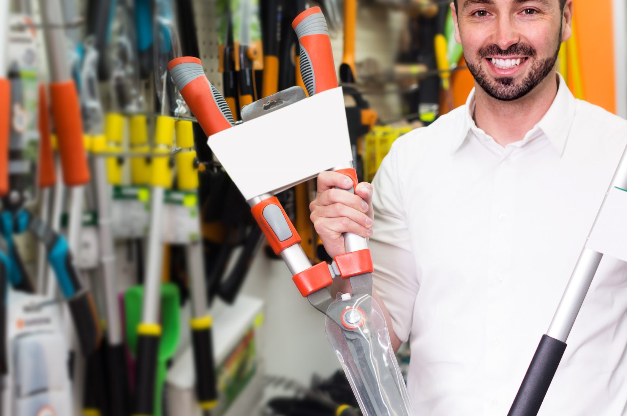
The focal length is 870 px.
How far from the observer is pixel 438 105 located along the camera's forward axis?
1.34 metres

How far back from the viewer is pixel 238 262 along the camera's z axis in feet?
6.43

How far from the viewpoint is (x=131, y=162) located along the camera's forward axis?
1.92 meters

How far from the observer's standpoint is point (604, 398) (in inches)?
44.1

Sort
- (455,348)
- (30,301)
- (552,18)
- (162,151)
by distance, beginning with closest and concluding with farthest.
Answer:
(552,18) < (455,348) < (30,301) < (162,151)

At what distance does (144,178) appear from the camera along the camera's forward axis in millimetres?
1890

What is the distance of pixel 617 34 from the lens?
1.32 meters

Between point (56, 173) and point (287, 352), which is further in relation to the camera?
point (287, 352)

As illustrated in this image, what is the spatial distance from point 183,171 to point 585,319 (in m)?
0.99

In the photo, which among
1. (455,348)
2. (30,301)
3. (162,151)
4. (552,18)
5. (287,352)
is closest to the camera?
(552,18)

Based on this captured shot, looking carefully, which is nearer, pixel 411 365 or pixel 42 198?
pixel 411 365

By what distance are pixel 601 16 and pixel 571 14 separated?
1.18ft

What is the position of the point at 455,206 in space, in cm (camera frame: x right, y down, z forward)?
(19, 0, 114)

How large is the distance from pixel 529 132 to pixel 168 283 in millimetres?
1061

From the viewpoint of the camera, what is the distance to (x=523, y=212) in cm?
110

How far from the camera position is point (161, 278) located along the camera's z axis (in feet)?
6.22

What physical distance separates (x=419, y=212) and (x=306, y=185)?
17 cm

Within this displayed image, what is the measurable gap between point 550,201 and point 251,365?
1174mm

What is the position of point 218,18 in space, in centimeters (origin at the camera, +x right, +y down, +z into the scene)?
(-16, -31, 143)

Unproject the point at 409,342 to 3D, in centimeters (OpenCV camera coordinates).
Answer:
(14, 19, 123)

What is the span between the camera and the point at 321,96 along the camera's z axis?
2.95 ft

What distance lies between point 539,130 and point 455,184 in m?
0.13

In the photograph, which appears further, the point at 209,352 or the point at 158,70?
the point at 209,352
